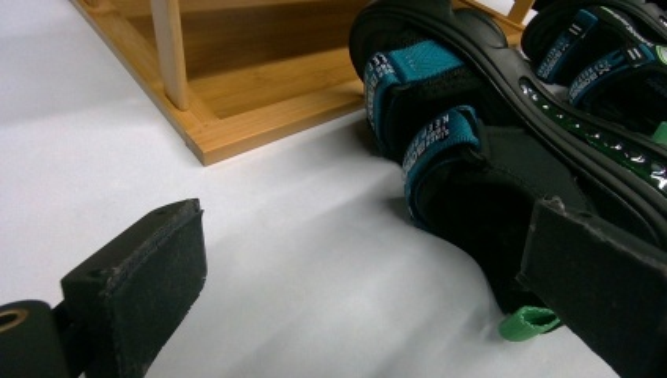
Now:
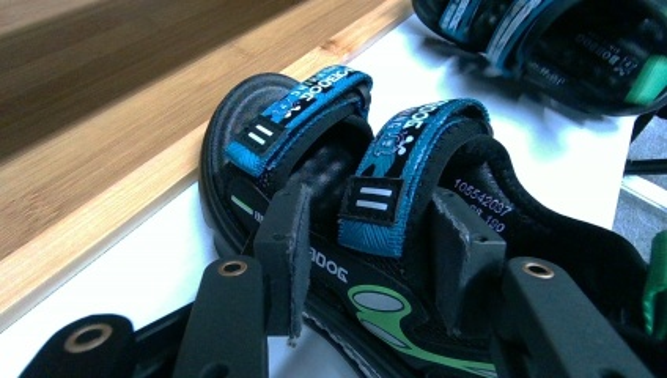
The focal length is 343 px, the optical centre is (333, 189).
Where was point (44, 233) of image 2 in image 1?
[338, 87]
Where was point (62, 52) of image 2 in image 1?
[315, 18]
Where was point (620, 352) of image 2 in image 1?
on the gripper
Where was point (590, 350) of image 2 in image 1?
on the gripper
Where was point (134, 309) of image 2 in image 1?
hidden
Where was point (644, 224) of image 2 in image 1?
out of view
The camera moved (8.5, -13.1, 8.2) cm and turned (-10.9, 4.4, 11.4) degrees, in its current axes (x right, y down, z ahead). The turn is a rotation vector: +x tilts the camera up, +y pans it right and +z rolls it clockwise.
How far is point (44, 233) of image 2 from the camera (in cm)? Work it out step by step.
In image 1: (338, 87)
Lens distortion: small
With the camera's turn undone = (338, 87) rotated by (10.9, -4.4, -11.4) degrees = (282, 14)
Shift in x = 282 - 44 = 238 px
Pixels from centre = 282 - 333 = -51 px
Depth = (focal length × move right - pixels from centre × move ahead) / shift = (343 × 8.5 - (-51) × 8.2) / 238 = (2915.5 - (-418.2)) / 238 = 3333.7 / 238 = 14.0 cm
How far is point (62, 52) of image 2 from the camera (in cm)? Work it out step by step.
In image 1: (315, 18)
Lens distortion: small
With the camera's turn undone = (315, 18) rotated by (10.9, -4.4, -11.4) degrees = (239, -64)
Shift in x = 239 - 62 = 177 px
Pixels from centre = 239 - 333 = -94 px
Depth = (focal length × move right - pixels from centre × move ahead) / shift = (343 × 8.5 - (-94) × 8.2) / 177 = (2915.5 - (-770.8)) / 177 = 3686.3 / 177 = 20.8 cm
